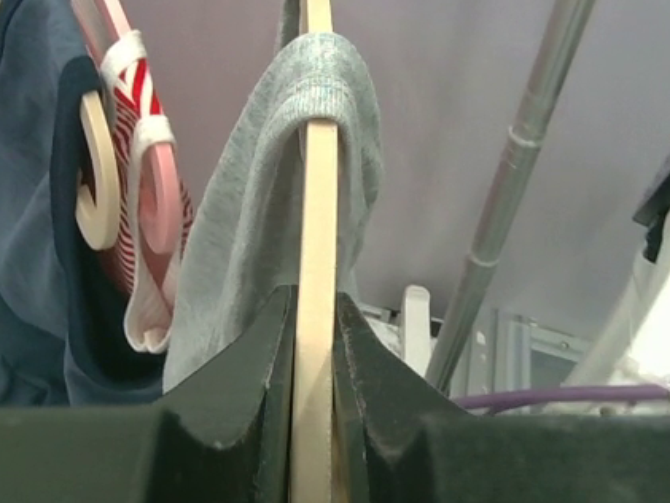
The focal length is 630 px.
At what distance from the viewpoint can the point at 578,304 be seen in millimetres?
740

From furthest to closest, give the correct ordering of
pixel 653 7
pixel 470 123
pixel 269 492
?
pixel 470 123 → pixel 653 7 → pixel 269 492

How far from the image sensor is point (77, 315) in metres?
0.382

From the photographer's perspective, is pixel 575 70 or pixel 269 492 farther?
pixel 575 70

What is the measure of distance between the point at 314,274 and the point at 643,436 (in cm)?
8.8

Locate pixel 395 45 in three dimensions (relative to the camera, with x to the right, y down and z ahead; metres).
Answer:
(0.055, -0.188, 0.565)

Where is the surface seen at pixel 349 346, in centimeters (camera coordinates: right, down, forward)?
(0.2, 1.6, 10.6)

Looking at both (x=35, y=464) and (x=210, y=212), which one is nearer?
(x=35, y=464)

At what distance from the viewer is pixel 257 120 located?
172 millimetres

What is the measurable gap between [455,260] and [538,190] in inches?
5.05

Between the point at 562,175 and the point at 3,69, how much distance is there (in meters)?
0.506

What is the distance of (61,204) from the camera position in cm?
32.1

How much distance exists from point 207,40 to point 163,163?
1.241ft

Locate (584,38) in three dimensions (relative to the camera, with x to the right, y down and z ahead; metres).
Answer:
(0.214, -0.182, 0.531)

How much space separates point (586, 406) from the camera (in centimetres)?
30.1

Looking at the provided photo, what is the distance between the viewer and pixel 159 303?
1.212ft

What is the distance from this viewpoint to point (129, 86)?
0.269 m

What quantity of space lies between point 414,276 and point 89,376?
0.434 meters

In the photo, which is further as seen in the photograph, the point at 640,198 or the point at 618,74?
the point at 640,198

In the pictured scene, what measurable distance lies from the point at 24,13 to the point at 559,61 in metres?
0.280

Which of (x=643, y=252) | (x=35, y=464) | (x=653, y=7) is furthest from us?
(x=653, y=7)

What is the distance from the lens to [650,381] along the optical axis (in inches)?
11.26

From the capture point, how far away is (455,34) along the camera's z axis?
0.546m
